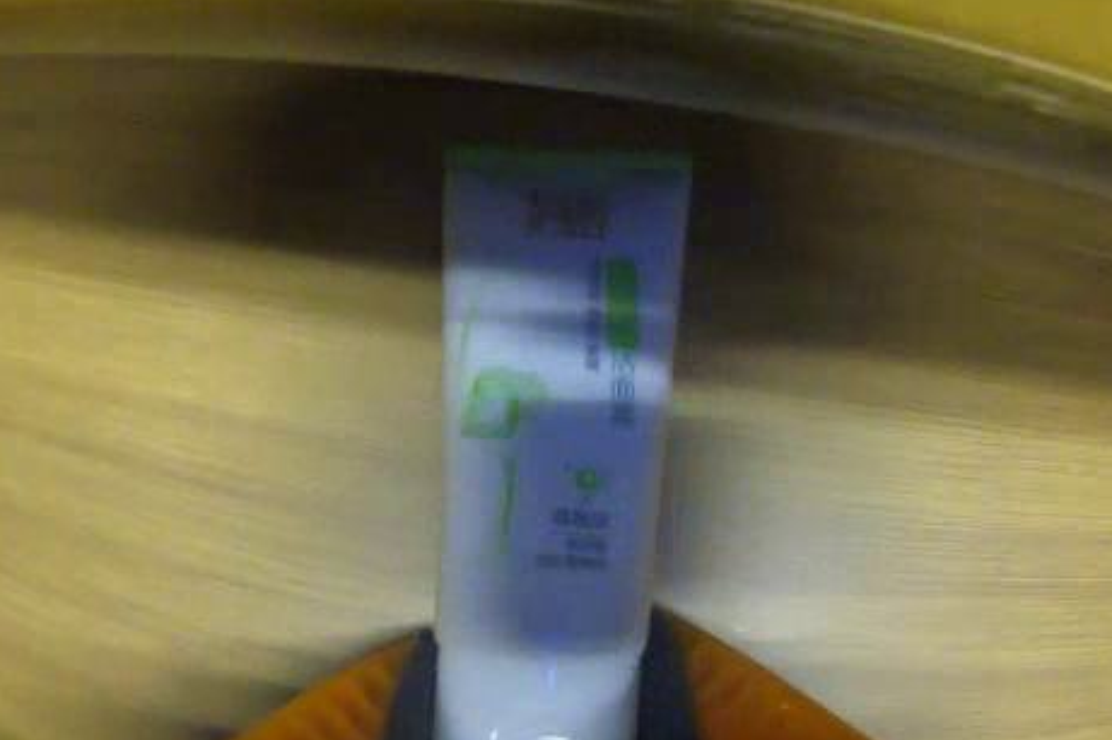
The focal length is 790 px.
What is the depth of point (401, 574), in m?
0.148
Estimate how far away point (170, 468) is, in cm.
15.5
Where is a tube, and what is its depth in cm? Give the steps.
Location: (556, 447)
Edge pixels: (444, 469), (659, 476)
Apparent size = √((659 - 444)² + (476 - 469)²) = 215 px
Physical size ≈ 3.6 cm
Distance from the camera = focal length × physical size / apparent size = 790 × 3.6 / 215 = 13.2 cm
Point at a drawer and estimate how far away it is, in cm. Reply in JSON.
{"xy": [109, 398], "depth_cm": 15.9}
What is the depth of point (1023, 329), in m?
0.148
